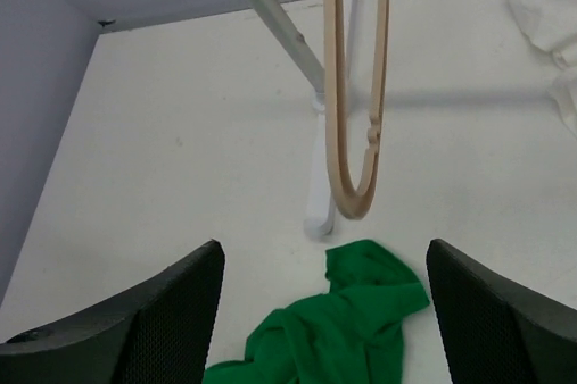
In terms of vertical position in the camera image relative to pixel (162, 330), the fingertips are further up.
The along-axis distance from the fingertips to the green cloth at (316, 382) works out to 0.040 m.
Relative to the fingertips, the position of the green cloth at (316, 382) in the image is lower.
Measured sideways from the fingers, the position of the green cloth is 0.011 m left.
